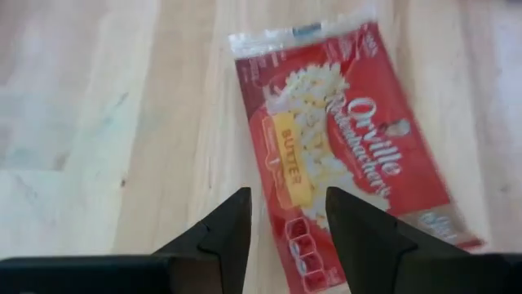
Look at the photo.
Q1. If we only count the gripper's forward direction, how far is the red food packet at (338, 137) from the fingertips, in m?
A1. Around 0.070 meters to go.

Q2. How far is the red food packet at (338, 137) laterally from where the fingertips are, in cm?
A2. For the red food packet at (338, 137): 3.9 centimeters to the right.

